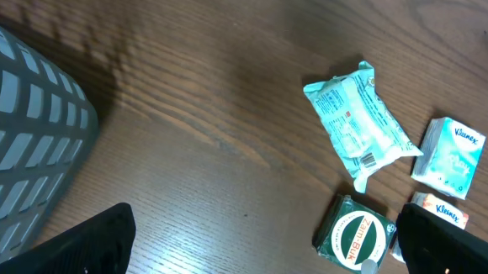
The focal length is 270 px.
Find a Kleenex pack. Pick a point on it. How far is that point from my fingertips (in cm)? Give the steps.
Where the fingertips would meet: at (261, 219), depth ~ 9.5 cm
Kleenex pack: at (453, 143), depth ~ 28.6 cm
Forward = object depth - fingertip depth = 28.6 - 9.5 = 19.1 cm
Right of the fingertips ~ 20.0 cm
Down from the fingertips ~ -1.3 cm
Distance = sqrt(forward**2 + right**2 + down**2) = sqrt(19.1**2 + 20.0**2 + (-1.3)**2) = 27.7 cm
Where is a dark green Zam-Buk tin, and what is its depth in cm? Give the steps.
Pixel: (352, 239)
Opposite edges: (324, 220), (385, 252)
Span in the image = sqrt((385 - 324)**2 + (252 - 220)**2) = 69 px
Physical span ~ 6.5 cm
Distance from the camera = focal length * physical span / span in the image = 270 * 6.5 / 69 = 25.4 cm
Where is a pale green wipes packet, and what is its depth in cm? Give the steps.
Pixel: (371, 142)
Opposite edges: (338, 77), (385, 165)
Span in the image = sqrt((385 - 338)**2 + (165 - 77)**2) = 100 px
Physical span ~ 10.0 cm
Distance from the camera = focal length * physical span / span in the image = 270 * 10.0 / 100 = 27.0 cm
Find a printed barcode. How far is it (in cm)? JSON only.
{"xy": [367, 160], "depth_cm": 27.3}
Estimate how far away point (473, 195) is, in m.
0.312
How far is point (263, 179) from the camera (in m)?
0.292
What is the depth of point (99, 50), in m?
0.294
